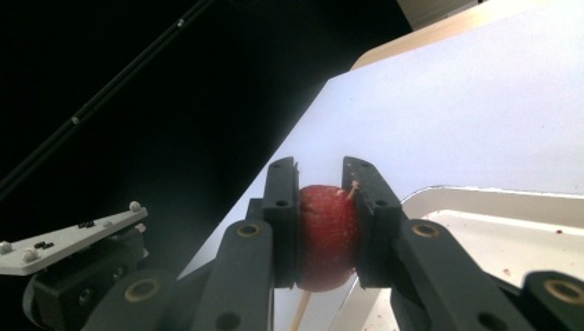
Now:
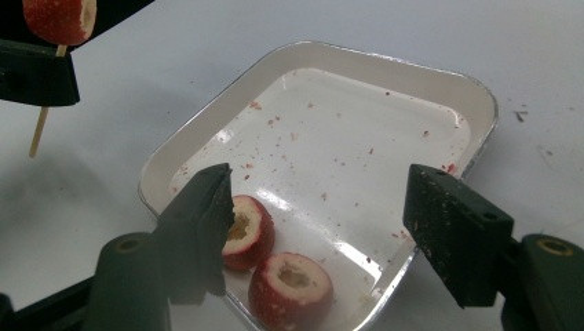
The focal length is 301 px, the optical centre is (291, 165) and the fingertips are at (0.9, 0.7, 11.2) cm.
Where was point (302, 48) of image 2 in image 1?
[427, 194]
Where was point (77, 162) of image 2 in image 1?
out of view
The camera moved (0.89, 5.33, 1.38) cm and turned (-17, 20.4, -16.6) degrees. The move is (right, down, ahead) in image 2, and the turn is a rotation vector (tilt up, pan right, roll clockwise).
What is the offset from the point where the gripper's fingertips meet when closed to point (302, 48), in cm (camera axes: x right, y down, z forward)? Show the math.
Match in image 1: (427, 194)
Lens distortion: small
Without the rotation = (427, 194) rotated by (17, -20.4, 16.6) degrees = (312, 125)
Disparity in y = 125 - 48 = 77 px
Pixels from centre = 125 - 165 = -40 px
Depth = (focal length × move down - pixels from centre × move ahead) / disparity = (301 × 5.33 - (-40) × 1.38) / 77 = (1604.33 - (-55.2)) / 77 = 1659.53 / 77 = 21.6 cm
Right of the camera = (x - centre x) × depth / focal length = (302 - 291) × 21.6 / 301 = 0.8 cm
Down from the camera = (y - centre y) × depth / focal length = (48 - 165) × 21.6 / 301 = -8.4 cm
Offset = (right, down, depth) - fingertips = (0.8, -8.4, 21.6) - (0.9, 0.7, 11.2) = (-0.1, -9.1, 10.4) cm
Between the fingers? no
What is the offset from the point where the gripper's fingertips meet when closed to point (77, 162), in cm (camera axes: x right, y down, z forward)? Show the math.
Match in image 1: out of view, so can't triangulate
Depth by eye ≈ 23.1 cm
Right of the camera ≈ -16.6 cm
Down from the camera ≈ -0.2 cm
Offset = (right, down, depth) - fingertips = (-16.6, -0.2, 23.1) - (0.9, 0.7, 11.2) = (-17.5, -0.9, 11.9) cm
Between the fingers? no
